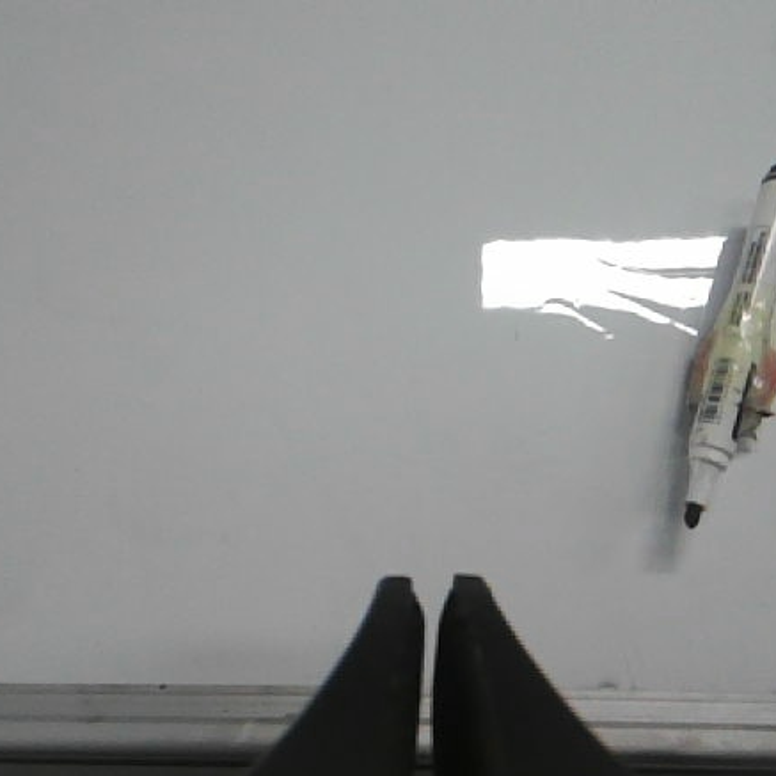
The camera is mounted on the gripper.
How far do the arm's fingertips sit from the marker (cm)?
20.5cm
